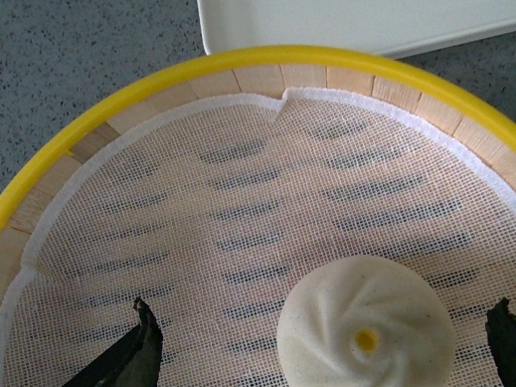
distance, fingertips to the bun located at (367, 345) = 2.0 cm
